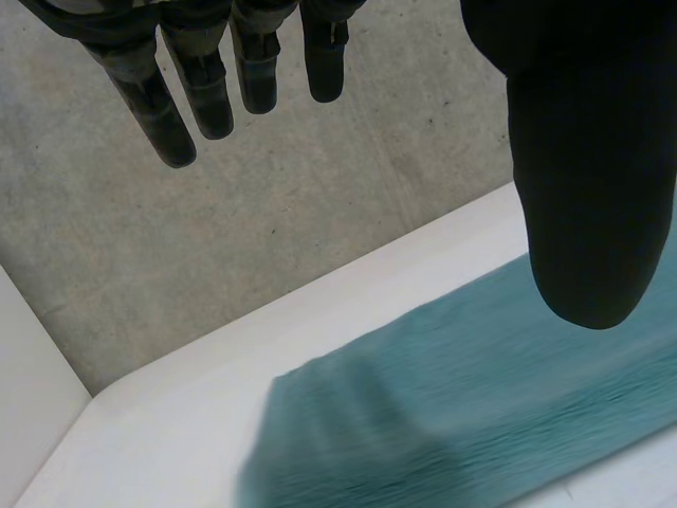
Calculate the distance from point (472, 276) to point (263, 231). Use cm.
34.2 cm

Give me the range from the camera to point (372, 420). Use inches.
11.4 in

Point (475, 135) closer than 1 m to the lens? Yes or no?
yes

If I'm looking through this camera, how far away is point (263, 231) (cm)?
65.0 cm

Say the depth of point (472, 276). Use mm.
431 mm

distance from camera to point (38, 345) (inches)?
22.0 in

